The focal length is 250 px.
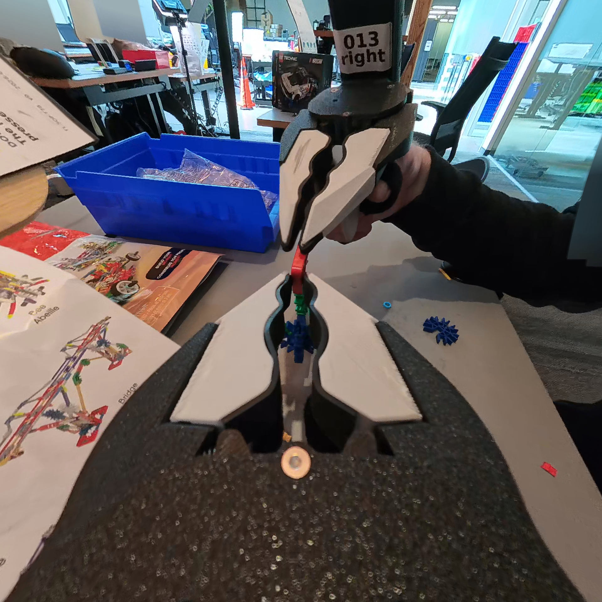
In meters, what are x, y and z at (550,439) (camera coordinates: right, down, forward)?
(0.216, 0.120, 0.219)

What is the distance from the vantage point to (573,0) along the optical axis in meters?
2.438

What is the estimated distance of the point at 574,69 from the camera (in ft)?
9.165

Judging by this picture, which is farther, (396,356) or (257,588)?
(396,356)

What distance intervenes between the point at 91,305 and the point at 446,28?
6829 mm

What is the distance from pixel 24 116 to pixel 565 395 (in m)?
1.599

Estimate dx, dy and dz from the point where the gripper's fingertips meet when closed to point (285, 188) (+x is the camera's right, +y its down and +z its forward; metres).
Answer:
(-0.010, -0.055, 0.007)

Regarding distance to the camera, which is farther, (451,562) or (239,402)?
(239,402)

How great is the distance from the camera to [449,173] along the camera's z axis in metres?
0.251

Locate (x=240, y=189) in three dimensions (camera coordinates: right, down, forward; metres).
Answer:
(-0.075, -0.138, 0.313)

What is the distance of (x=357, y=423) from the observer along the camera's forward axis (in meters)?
0.065

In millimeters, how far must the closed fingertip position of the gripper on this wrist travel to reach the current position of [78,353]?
111

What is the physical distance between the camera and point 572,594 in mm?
39

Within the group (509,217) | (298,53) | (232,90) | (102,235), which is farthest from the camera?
(298,53)

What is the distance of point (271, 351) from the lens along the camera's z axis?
83 mm

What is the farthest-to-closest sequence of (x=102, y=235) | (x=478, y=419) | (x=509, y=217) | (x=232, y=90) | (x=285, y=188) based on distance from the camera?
(x=232, y=90) → (x=102, y=235) → (x=509, y=217) → (x=285, y=188) → (x=478, y=419)

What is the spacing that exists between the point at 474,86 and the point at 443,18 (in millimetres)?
4798

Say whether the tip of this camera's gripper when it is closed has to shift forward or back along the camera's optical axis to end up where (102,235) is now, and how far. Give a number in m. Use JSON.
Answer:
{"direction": "forward", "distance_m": 0.258}

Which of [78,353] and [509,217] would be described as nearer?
[78,353]

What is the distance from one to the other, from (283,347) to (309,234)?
159mm

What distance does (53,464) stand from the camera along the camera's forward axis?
0.090 m

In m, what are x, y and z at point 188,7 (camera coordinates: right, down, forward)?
(-2.107, -5.494, 4.721)

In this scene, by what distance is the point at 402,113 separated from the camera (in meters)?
0.170

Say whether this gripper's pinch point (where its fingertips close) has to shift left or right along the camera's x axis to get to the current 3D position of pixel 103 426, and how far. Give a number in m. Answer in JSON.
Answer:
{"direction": "left", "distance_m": 0.081}

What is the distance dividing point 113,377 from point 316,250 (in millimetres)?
332

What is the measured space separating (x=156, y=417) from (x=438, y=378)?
0.077 m

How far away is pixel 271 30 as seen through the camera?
4614 millimetres
